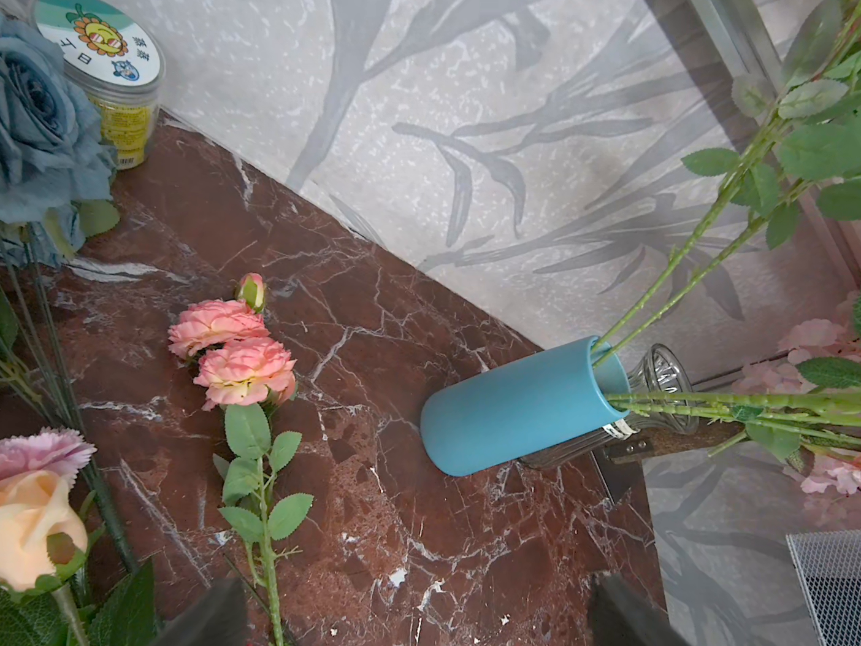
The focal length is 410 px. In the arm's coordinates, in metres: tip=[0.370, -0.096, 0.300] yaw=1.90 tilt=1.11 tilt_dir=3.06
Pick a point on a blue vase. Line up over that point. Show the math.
Blue vase: pixel (519, 409)
Spot straight below the gripper: (165, 599)
Error right in the picture ≈ 0.232 m
Error up in the picture ≈ 0.147 m
Picture right, in the arm's axes = (cos(yaw), sin(yaw)) = (cos(1.90), sin(1.90)) = (-0.323, 0.946)
Picture up, in the arm's axes = (-sin(yaw), cos(yaw)) = (-0.946, -0.323)
Move = error right * picture right + error up * picture up = 0.232 * (-0.323, 0.946) + 0.147 * (-0.946, -0.323) = (-0.214, 0.172) m
Goal = tip + move = (0.370, -0.096) + (-0.214, 0.172) = (0.156, 0.076) m
Distance to move = sqrt((-0.214)^2 + 0.172^2) = 0.275 m
Lined up already (within 0.02 m)? 0.275 >= 0.02, so no
